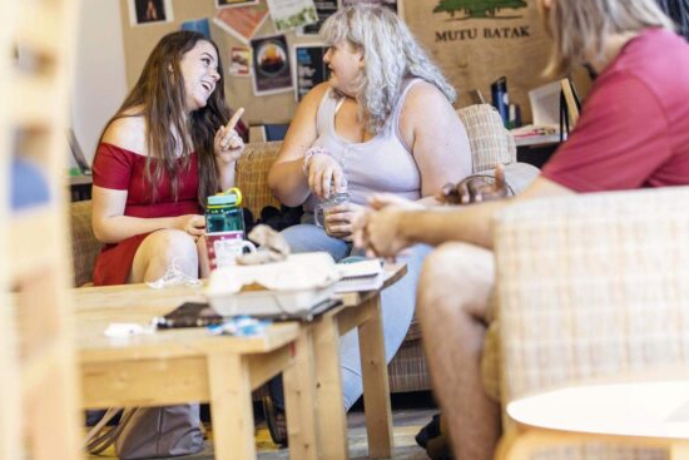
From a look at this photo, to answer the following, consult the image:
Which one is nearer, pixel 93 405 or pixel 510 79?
pixel 93 405

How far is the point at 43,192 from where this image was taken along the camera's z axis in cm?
130

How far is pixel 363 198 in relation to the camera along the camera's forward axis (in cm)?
339

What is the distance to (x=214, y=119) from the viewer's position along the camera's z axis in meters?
3.69

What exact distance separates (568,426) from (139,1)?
3.63 meters

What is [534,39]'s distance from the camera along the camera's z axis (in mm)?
4653

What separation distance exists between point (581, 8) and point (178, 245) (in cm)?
159

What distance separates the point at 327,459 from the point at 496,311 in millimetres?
895

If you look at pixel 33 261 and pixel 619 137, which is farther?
pixel 619 137

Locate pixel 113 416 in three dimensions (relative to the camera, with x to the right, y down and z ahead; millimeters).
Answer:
(-657, 531, 3421)

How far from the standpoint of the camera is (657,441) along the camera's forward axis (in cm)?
164

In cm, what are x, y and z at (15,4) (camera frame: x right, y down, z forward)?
(-32, -22, 118)

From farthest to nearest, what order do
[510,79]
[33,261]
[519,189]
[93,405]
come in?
[510,79]
[519,189]
[93,405]
[33,261]

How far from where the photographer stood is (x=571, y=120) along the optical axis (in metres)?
4.05

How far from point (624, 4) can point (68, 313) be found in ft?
3.59

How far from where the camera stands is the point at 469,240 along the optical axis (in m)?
1.95

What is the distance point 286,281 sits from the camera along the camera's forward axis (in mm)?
2025

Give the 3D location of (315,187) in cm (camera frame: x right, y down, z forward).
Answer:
(-8, -11, 321)

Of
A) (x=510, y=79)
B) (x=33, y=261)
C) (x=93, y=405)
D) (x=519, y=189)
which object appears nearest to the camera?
(x=33, y=261)

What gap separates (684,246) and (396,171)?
1707mm

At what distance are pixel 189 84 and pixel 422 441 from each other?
1320 mm

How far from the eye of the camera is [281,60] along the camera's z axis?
485 cm

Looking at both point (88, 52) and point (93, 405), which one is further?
point (88, 52)
